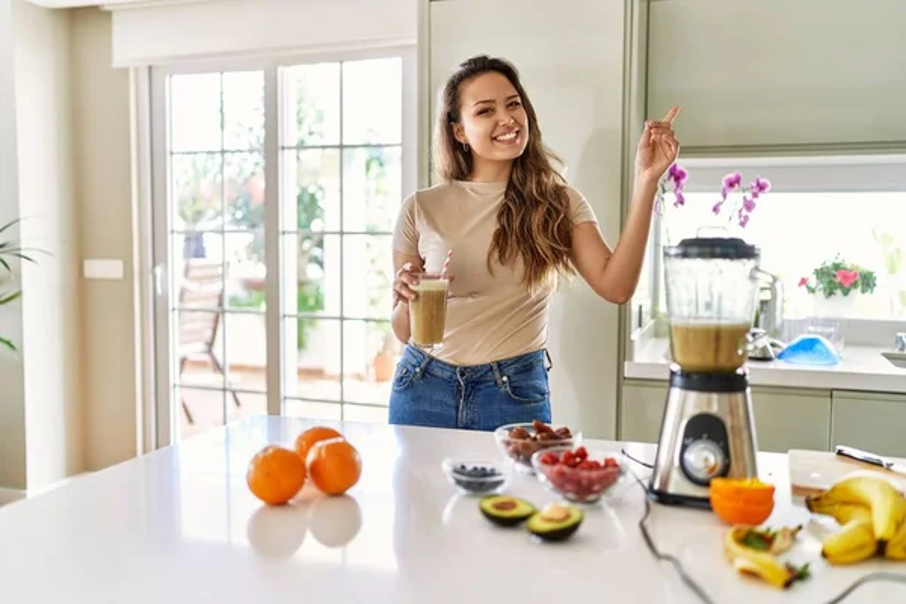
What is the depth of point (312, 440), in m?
1.324
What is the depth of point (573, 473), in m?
1.138
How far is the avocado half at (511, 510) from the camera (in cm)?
109.7
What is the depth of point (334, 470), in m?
1.203
